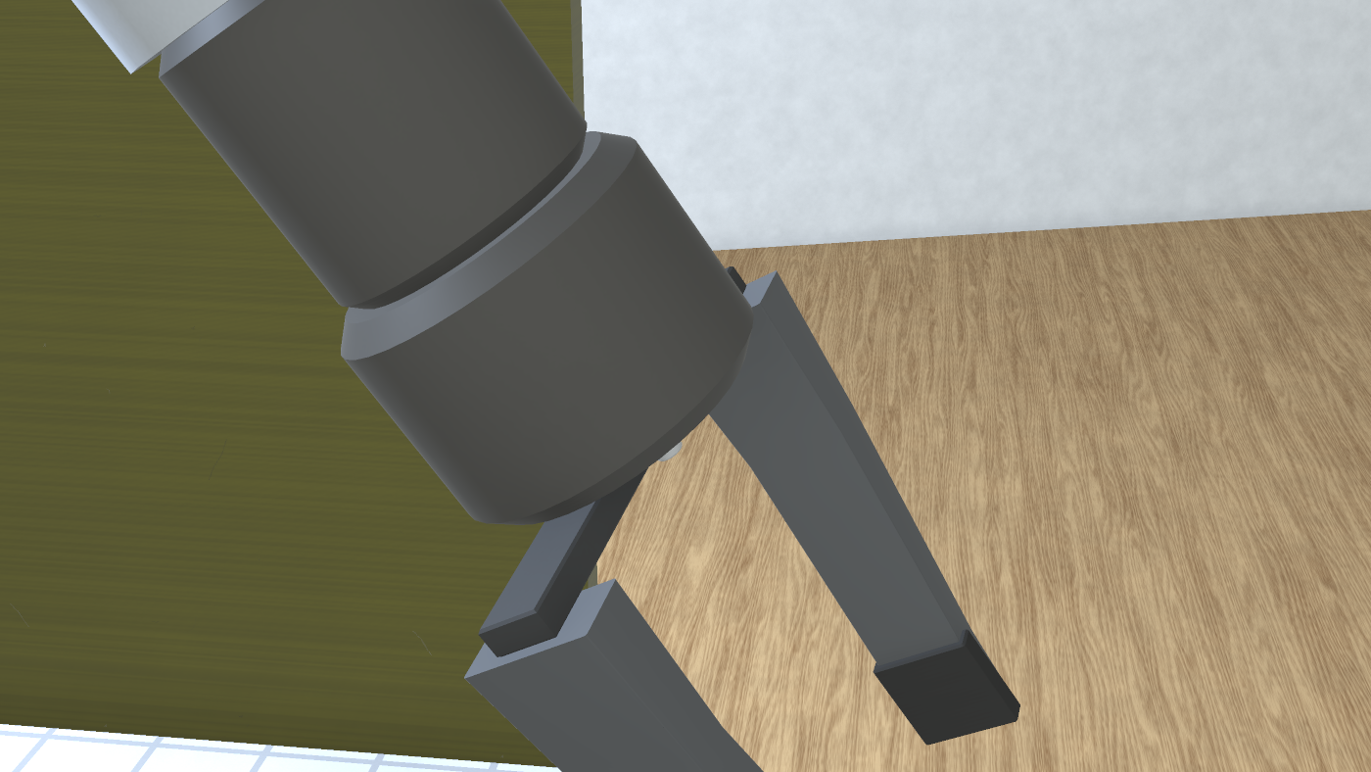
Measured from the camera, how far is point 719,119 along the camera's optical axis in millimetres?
3581

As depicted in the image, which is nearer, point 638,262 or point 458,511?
point 638,262

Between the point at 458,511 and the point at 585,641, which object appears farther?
the point at 458,511

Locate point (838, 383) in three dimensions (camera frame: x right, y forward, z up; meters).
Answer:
(0.032, 0.347, 0.001)

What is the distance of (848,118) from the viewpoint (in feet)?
11.928

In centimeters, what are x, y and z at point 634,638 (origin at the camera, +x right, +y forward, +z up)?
(-0.8, 26.1, -4.0)

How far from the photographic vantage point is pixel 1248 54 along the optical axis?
376.0 cm

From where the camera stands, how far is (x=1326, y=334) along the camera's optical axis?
10.406ft

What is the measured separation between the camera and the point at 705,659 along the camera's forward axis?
2.088 metres

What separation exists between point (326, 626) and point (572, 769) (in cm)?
47.5

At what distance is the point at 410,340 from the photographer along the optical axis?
0.864 ft

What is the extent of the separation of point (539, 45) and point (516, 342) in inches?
14.77

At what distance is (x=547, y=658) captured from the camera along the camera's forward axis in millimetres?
257

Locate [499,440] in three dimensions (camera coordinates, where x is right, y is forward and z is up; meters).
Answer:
(-0.030, 0.269, -0.009)

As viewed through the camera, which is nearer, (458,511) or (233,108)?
(233,108)

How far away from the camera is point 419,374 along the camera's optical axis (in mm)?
267

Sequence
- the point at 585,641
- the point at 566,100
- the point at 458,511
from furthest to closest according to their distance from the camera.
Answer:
1. the point at 458,511
2. the point at 566,100
3. the point at 585,641

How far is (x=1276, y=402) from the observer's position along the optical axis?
2861 mm

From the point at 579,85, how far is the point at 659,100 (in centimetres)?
295.2

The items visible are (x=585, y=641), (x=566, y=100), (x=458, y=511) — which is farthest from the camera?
(x=458, y=511)

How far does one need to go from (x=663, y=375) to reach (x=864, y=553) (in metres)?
0.100

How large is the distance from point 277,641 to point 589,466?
501 millimetres

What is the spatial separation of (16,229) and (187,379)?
9.1 cm
